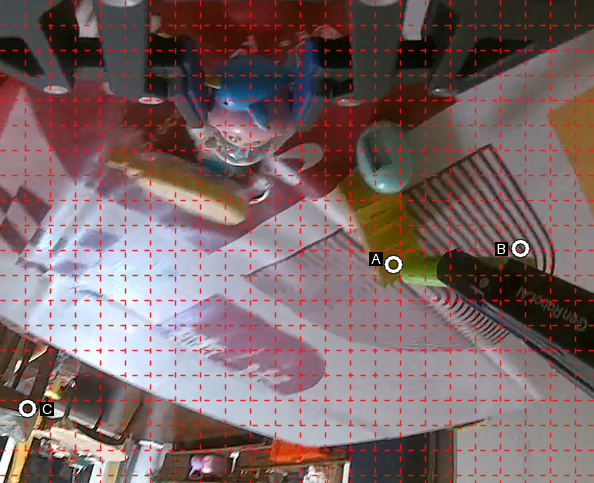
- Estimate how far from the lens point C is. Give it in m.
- 1.039 m
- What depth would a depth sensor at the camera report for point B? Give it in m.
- 0.300 m
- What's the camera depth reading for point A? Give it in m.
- 0.269 m
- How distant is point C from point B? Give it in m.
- 1.295 m
